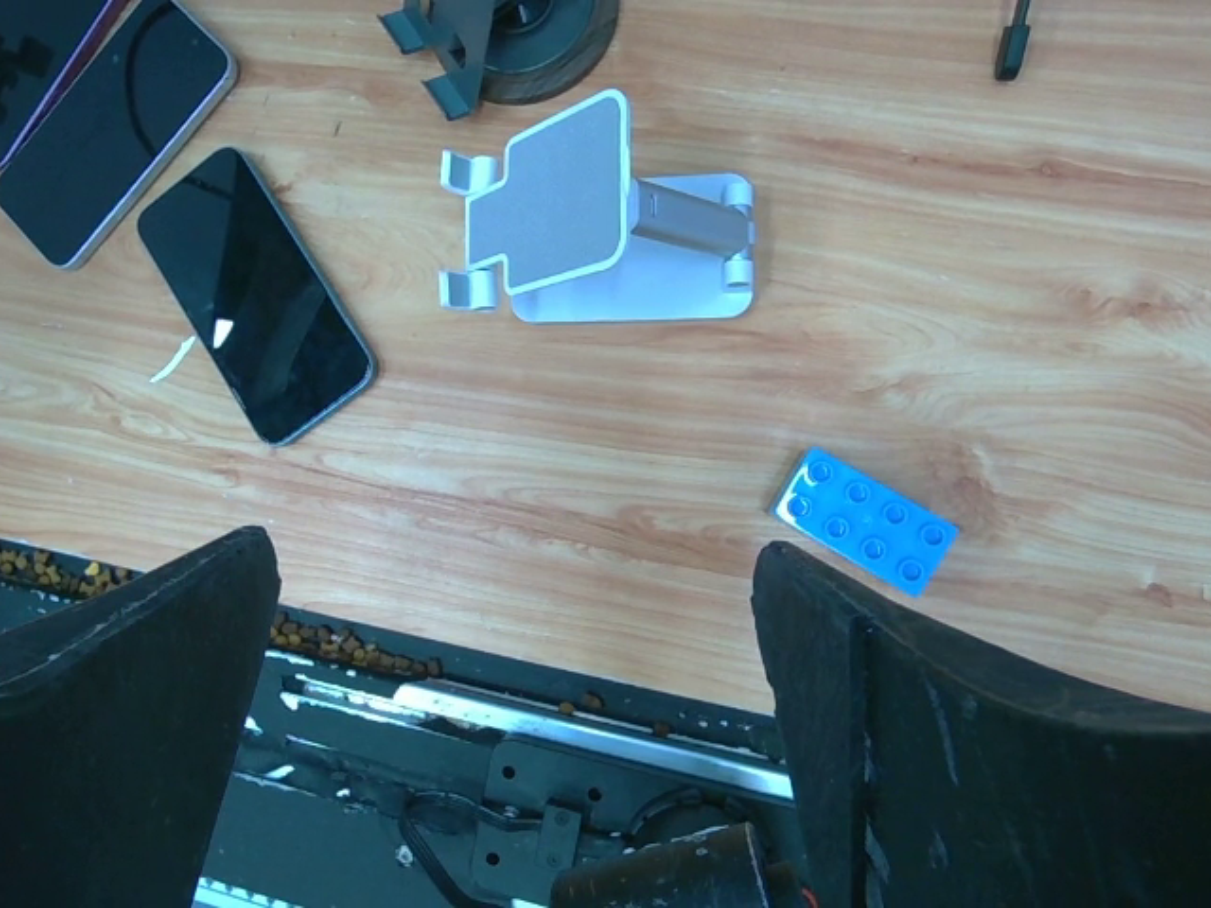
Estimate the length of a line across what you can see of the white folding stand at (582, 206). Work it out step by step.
Actual size ≈ 12.3 cm
Edge pixels: (466, 206), (752, 206)
Size in pixels = 752 - 466 = 286 px
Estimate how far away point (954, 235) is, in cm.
35.4
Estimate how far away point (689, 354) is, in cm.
37.2
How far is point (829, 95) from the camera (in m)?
0.37
